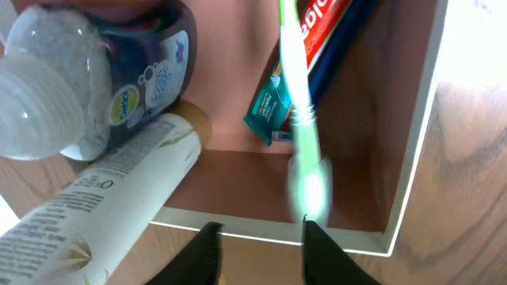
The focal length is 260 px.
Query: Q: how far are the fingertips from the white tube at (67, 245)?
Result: 78 millimetres
